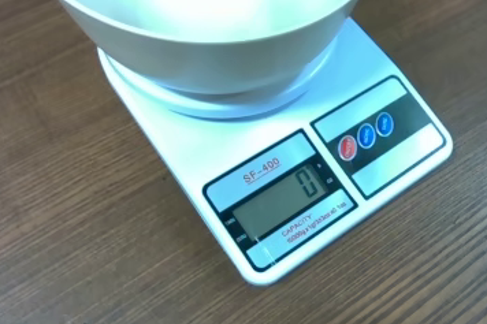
**Question:** Would you mind estimating how wide the display is?
**Answer:** 20mm.

**Question:** Tell me the actual length of the display.
**Answer:** 50mm.

**Question:** Checking: how far is the display from my camera right now?
**Answer:** 240mm.

